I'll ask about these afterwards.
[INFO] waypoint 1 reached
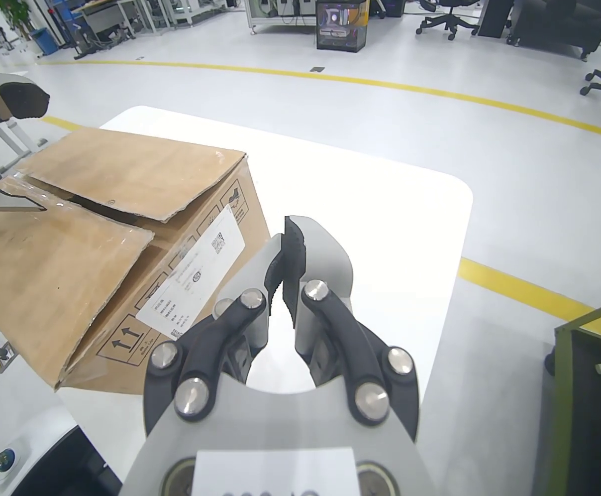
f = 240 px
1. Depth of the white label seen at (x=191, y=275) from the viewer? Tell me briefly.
The depth is 20.6 cm.
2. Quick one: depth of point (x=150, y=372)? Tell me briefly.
6.4 cm.
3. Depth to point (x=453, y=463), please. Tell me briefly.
About 66.2 cm from the camera.
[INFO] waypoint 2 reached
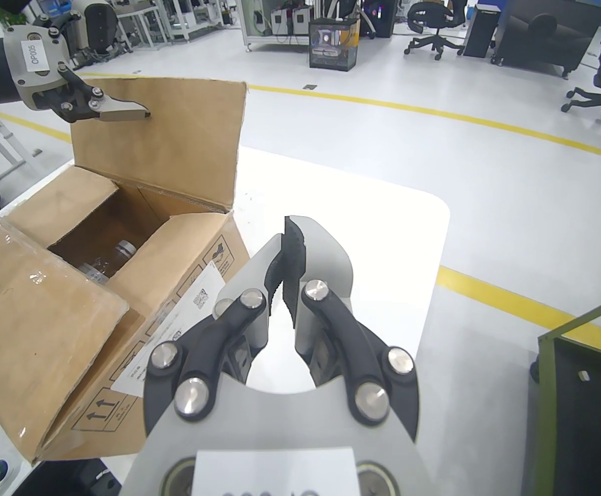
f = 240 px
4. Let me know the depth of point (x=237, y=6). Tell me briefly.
It's about 276.9 cm away.
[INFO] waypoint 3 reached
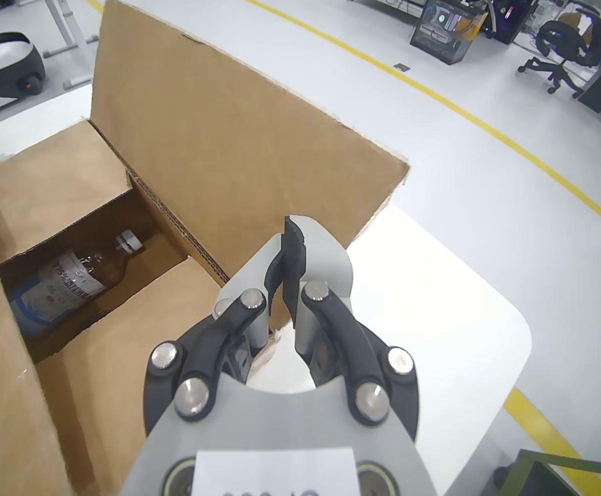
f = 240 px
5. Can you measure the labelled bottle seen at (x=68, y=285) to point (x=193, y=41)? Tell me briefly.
That's roughly 29.4 cm.
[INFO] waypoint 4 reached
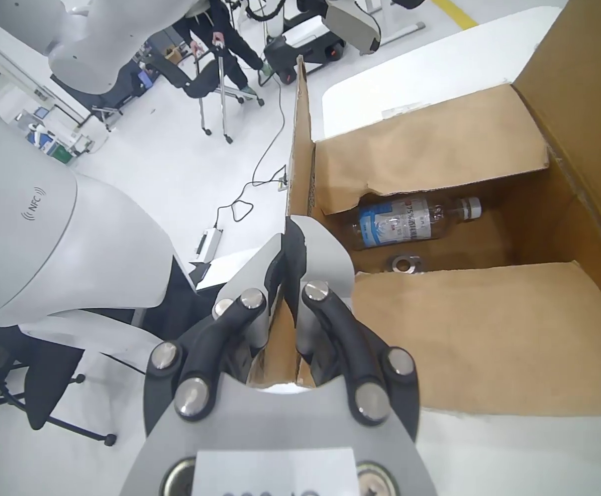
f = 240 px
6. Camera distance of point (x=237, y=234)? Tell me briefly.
About 152.2 cm from the camera.
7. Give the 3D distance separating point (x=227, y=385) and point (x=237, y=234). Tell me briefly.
Roughly 151.9 cm in a straight line.
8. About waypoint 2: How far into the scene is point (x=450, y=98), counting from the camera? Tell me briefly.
That's 196.9 cm.
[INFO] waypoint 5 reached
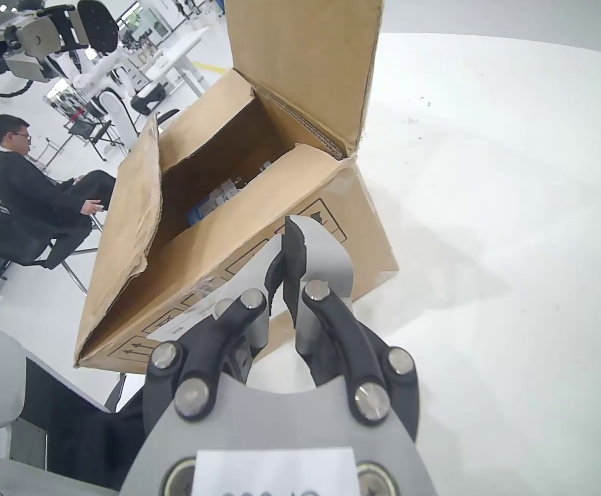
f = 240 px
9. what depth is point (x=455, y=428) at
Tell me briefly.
18.0 cm or so.
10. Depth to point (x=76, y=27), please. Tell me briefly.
Depth: 23.0 cm.
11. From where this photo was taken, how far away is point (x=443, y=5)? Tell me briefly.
Somewhere near 141.6 cm.
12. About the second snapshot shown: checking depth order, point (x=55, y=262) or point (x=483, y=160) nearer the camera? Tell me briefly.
Should be point (x=55, y=262).
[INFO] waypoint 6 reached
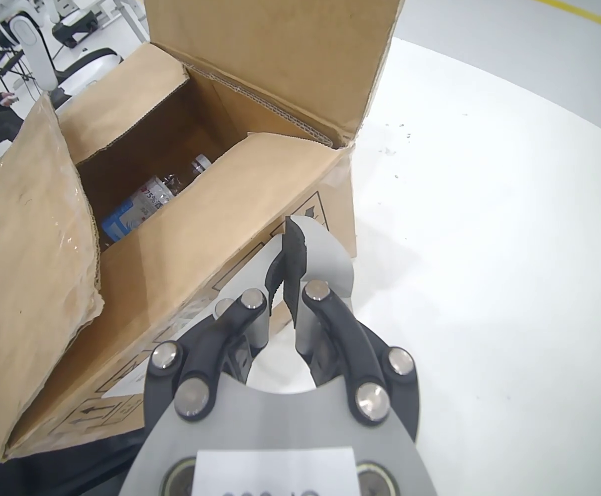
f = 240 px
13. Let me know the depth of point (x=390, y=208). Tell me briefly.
Around 27.5 cm.
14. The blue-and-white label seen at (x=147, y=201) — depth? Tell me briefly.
I'd say 27.4 cm.
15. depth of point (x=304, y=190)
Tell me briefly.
The depth is 11.8 cm.
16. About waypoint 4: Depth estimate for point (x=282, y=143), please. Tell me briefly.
Close to 176.7 cm.
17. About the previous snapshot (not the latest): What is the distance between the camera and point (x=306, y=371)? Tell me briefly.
Depth: 24.9 cm.
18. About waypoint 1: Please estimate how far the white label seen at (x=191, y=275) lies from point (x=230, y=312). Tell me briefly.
Roughly 14.5 cm.
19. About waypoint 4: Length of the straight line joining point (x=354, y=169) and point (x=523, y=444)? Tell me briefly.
I'd say 34.5 cm.
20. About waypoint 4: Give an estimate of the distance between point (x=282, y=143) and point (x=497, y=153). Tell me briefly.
Around 173.7 cm.
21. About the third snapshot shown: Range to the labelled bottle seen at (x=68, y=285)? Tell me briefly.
About 25.5 cm from the camera.
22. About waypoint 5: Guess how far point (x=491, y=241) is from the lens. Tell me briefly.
Somewhere near 22.3 cm.
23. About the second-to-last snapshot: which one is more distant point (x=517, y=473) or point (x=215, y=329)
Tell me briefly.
My answer is point (x=517, y=473).
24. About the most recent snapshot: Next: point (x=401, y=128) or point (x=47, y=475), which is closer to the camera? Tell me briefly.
Point (x=401, y=128), by the look of it.
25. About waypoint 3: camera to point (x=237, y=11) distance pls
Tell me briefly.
217.6 cm, roughly.
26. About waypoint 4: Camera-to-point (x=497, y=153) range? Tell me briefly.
Somewhere near 21.4 cm.
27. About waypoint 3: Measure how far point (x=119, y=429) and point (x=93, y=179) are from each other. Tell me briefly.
19.8 cm or so.
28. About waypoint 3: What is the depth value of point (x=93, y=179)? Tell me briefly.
That's 19.7 cm.
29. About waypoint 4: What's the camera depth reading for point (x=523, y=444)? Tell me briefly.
Close to 23.7 cm.
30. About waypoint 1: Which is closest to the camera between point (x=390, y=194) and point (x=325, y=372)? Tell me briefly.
Point (x=325, y=372) is in front.
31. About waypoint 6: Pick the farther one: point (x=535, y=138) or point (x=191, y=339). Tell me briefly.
Point (x=535, y=138) sits farther back.
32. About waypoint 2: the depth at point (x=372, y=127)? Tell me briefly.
That's 175.1 cm.
